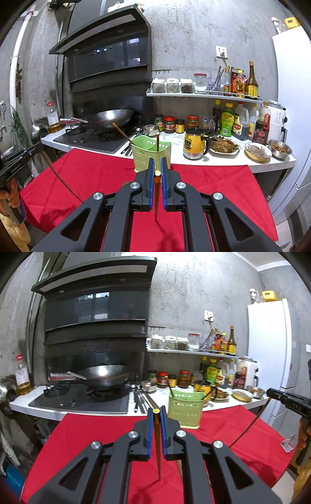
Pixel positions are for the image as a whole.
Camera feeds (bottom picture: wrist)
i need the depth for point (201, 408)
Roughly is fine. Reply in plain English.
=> Its depth is about 41 cm.
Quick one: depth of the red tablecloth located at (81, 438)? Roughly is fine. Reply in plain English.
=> Roughly 34 cm from the viewpoint.
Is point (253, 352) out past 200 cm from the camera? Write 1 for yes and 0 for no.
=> 0
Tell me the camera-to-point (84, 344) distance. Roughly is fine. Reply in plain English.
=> Approximately 76 cm.
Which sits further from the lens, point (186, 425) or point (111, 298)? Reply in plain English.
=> Point (111, 298), by depth.
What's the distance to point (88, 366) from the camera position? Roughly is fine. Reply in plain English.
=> That's 82 cm.
